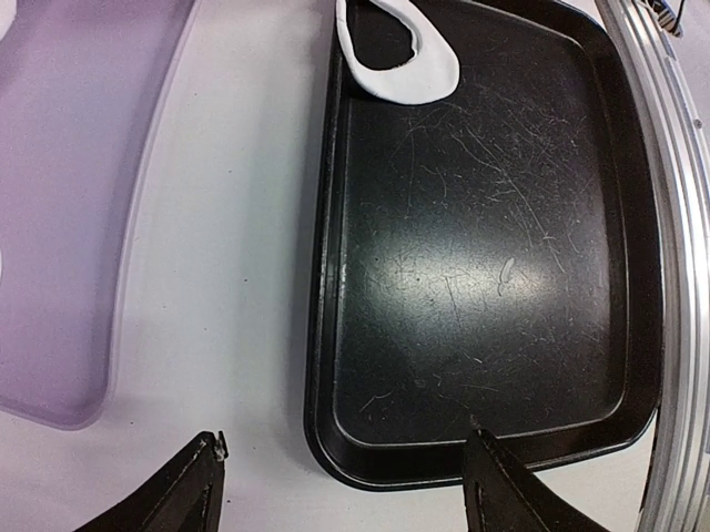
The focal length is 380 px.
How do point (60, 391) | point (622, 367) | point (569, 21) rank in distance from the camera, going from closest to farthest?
point (60, 391)
point (622, 367)
point (569, 21)

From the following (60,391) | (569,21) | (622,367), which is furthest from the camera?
(569,21)

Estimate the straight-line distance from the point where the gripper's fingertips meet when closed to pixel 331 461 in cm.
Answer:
7.4

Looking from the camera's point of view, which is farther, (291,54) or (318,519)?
(291,54)

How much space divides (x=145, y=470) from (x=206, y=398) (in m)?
0.057

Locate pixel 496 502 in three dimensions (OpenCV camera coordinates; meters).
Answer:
(0.035, 0.056, 0.070)

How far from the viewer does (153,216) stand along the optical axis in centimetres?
18.1

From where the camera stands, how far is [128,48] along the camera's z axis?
190 millimetres

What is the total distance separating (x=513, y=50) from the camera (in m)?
0.236

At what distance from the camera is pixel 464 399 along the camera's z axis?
19.2cm

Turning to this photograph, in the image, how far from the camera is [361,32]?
0.217 meters

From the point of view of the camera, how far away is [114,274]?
173mm

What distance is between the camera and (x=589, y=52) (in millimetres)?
248

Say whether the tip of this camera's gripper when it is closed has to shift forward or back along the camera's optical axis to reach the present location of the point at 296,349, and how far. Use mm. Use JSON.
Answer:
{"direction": "forward", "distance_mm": 90}

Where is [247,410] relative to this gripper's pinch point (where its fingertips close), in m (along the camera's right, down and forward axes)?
(-0.048, 0.023, 0.081)

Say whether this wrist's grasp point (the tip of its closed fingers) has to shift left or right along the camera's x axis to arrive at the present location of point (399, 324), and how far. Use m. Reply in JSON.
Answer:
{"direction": "right", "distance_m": 0.029}

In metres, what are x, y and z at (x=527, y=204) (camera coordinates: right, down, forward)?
(0.115, -0.035, 0.216)

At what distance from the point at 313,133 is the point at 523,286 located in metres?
0.150

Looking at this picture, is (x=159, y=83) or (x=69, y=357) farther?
(x=159, y=83)

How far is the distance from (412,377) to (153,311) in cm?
13.8

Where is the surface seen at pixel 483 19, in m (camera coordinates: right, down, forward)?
(0.107, -0.185, 0.237)

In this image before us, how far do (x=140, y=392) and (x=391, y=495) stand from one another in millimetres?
144

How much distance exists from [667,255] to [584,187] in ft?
0.363

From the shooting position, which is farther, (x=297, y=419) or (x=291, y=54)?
(x=291, y=54)

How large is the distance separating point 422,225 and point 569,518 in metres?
0.166

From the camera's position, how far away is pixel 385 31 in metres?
0.220

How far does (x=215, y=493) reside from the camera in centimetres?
8.5
